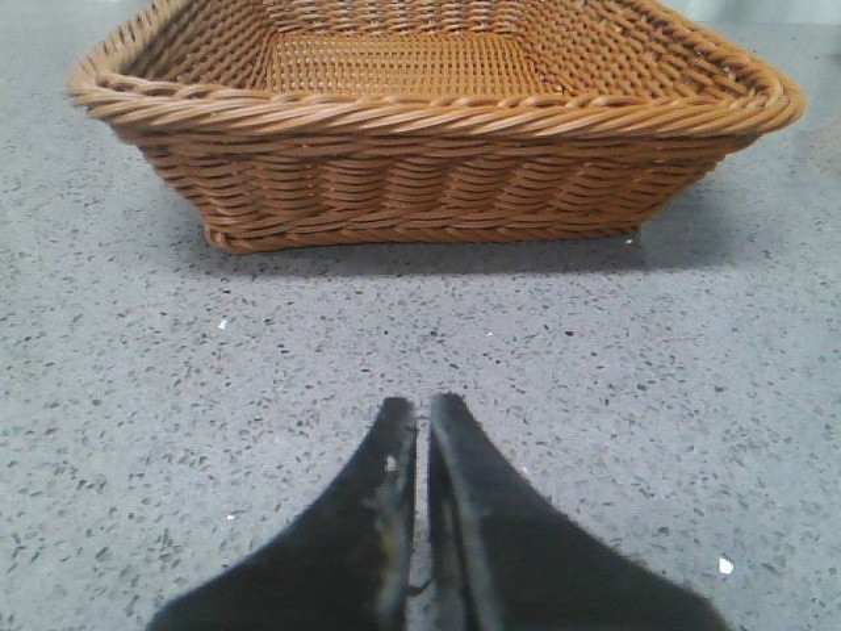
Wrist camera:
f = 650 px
Q: Estimate the sideways and vertical offset of the brown wicker basket at pixel (434, 124) from the gripper's line of sight. Measure in metres.
A: 0.006 metres right and 0.050 metres up in the gripper's frame.
Q: How much reach is still needed along the approach axis to get level with the brown wicker basket at pixel (434, 124) (metres)?
A: Looks like 0.099 metres.
